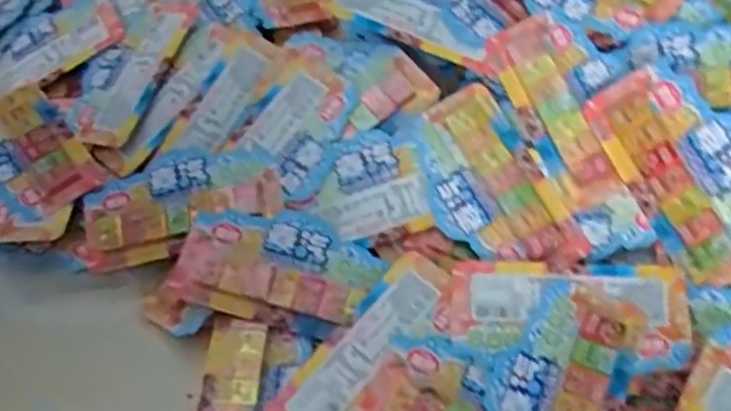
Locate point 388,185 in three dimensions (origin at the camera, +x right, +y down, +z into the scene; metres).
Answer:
(0.017, -0.014, 0.505)

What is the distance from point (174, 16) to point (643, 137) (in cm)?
38.7

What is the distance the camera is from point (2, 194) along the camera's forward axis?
54.7cm

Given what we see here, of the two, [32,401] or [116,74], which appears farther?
[116,74]

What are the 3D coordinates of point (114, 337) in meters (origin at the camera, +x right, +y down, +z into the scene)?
(-0.175, 0.092, 0.510)

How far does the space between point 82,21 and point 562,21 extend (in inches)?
16.06

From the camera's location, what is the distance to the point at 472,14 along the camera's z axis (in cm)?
53.0

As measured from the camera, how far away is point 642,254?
0.472m

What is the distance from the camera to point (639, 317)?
1.425ft

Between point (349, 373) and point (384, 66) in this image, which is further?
point (384, 66)

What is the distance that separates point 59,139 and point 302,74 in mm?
199

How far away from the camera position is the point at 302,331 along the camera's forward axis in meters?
0.483

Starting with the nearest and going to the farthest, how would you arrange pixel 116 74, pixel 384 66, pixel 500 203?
pixel 500 203 < pixel 384 66 < pixel 116 74

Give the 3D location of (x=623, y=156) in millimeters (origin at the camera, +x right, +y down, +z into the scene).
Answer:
(171, -33, 469)

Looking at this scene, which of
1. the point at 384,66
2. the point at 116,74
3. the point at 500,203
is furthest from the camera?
the point at 116,74

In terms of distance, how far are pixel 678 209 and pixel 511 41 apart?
0.170 meters

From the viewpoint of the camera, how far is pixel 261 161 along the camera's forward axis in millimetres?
527

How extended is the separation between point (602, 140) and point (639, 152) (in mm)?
29

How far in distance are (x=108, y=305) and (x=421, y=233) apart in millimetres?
228

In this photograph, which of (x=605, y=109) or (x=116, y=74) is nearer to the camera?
(x=605, y=109)

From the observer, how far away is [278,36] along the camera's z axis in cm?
58.9

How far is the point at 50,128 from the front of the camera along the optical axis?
574mm

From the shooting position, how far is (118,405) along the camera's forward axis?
48.9 centimetres
